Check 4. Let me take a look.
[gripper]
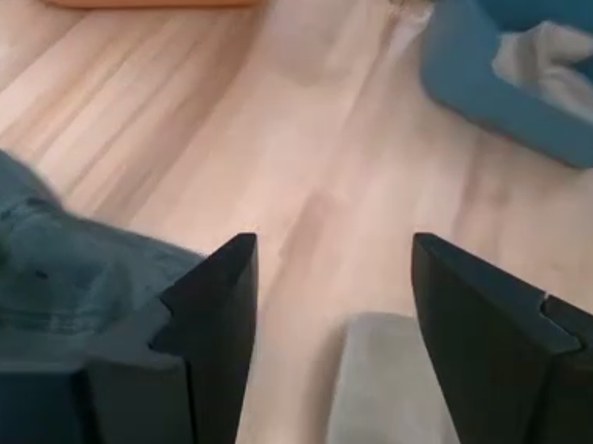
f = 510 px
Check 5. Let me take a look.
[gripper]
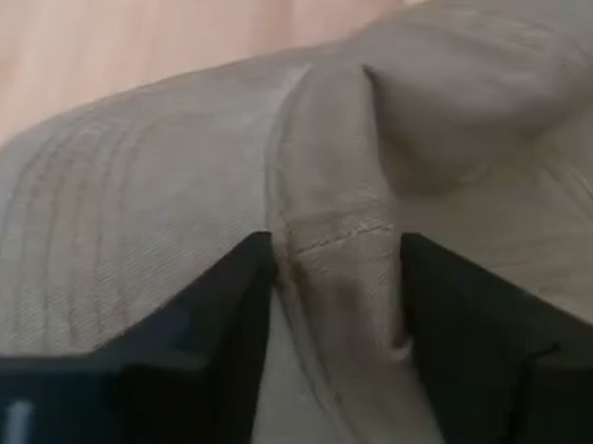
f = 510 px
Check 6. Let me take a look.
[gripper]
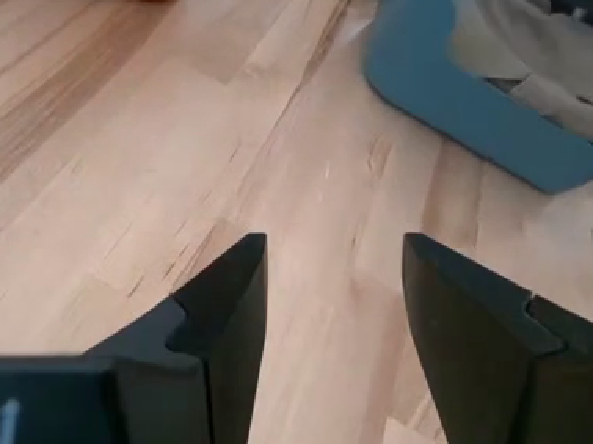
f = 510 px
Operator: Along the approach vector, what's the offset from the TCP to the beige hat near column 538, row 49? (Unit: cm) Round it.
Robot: 32
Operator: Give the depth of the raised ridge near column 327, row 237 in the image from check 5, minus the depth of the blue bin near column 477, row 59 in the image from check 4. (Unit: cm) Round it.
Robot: -39
